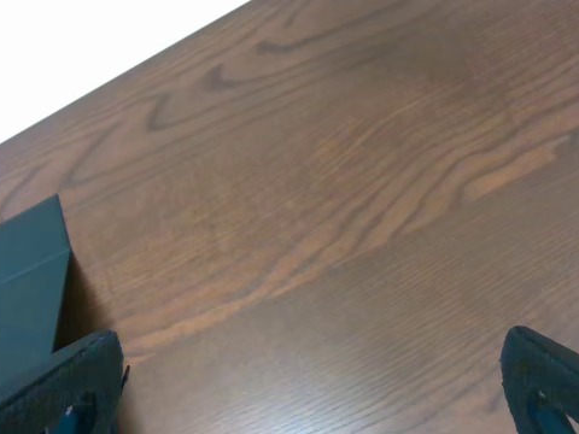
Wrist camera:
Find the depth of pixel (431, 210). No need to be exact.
39 cm.
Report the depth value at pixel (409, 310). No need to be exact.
38 cm, roughly.
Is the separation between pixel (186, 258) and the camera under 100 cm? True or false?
True
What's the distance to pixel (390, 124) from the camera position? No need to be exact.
Somewhere near 42 cm.
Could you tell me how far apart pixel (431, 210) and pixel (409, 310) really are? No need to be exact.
Estimated: 10 cm.
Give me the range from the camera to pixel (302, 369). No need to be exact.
It's about 39 cm away.
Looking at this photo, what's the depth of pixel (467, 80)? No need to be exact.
Around 41 cm.
